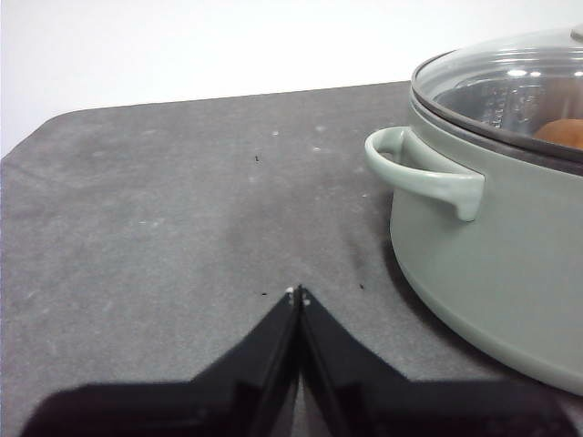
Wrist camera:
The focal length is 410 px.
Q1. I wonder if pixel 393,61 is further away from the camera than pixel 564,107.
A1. Yes

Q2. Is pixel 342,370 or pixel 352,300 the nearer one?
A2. pixel 342,370

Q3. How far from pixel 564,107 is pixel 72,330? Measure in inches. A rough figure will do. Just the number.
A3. 15

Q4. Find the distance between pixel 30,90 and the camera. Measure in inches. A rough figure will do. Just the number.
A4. 27

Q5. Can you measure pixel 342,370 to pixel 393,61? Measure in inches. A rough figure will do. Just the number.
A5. 29

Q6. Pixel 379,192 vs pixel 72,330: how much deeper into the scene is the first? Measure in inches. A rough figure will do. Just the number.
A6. 5

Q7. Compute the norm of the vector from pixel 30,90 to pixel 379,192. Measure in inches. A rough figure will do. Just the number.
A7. 24

